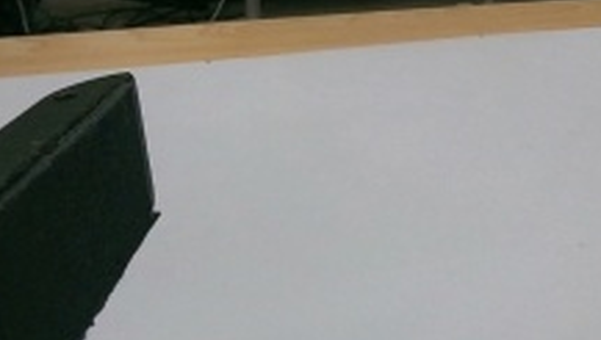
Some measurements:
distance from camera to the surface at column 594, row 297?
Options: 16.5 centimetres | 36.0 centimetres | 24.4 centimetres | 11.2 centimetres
24.4 centimetres
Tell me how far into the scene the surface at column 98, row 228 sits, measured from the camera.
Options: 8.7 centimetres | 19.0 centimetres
8.7 centimetres
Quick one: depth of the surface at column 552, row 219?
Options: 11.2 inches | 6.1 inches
11.2 inches
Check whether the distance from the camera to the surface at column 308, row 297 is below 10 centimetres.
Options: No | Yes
No
